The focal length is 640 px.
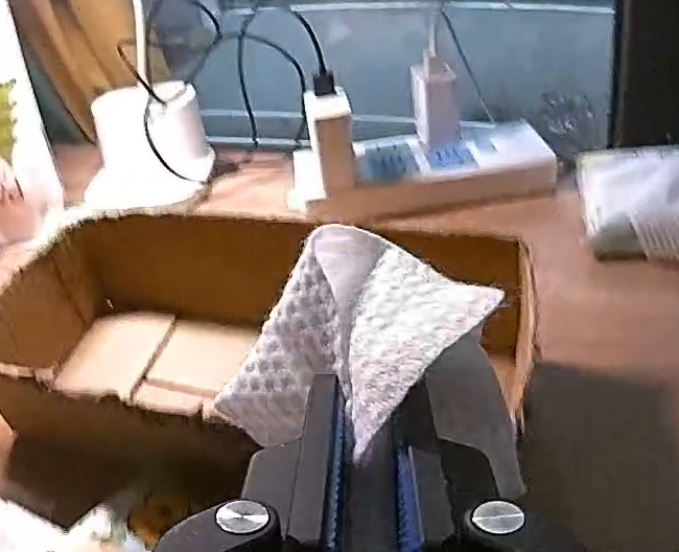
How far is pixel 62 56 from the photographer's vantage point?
51.7 cm

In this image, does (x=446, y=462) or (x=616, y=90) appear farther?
(x=616, y=90)

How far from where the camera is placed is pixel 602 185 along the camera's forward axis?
1.324 feet

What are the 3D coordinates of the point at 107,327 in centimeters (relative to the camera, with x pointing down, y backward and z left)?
(3.3, -37.2, 14.0)

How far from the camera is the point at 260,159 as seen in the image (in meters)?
0.53

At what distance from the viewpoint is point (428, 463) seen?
0.09 meters

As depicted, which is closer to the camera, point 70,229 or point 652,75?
point 70,229

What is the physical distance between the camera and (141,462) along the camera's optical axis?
0.27m

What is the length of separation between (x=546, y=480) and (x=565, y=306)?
12.0 cm

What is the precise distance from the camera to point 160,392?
327 mm

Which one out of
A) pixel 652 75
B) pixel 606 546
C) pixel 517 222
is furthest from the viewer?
pixel 652 75

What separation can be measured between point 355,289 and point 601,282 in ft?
0.91

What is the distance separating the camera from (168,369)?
0.34 meters

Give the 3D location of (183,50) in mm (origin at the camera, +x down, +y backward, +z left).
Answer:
(-188, -511, 134)

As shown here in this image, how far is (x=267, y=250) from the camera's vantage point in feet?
1.11

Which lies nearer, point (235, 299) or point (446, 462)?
point (446, 462)

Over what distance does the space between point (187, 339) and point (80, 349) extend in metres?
0.07

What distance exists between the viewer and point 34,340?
1.077 feet

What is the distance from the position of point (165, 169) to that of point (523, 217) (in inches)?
11.04

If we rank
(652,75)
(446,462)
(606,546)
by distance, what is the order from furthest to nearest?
(652,75)
(606,546)
(446,462)

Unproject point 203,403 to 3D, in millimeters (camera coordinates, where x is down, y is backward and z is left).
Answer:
(65, -320, 69)

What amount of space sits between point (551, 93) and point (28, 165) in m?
0.46

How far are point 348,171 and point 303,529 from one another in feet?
1.19
